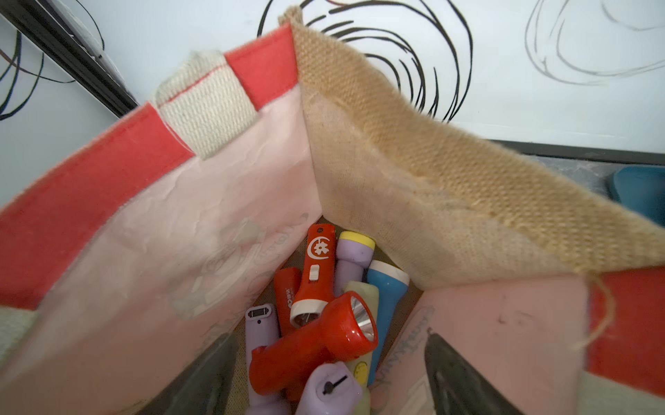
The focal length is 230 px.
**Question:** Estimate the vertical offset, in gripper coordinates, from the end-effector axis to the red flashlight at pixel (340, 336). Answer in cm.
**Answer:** It's 7.3 cm down in the gripper's frame.

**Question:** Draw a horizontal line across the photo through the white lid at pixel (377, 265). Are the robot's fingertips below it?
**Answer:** Yes.

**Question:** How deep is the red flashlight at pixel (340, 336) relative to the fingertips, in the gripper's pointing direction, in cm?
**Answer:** I'd say 5.5 cm.

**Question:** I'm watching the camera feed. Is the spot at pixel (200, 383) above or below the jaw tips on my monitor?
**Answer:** The spot at pixel (200, 383) appears below the jaw tips in the picture.

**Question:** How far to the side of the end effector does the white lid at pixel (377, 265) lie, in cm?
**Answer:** Something like 5.3 cm to the right.

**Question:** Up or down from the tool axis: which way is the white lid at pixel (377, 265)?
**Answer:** Move down.

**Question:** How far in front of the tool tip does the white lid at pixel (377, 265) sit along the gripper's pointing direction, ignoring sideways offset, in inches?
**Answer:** 5.7 in more.

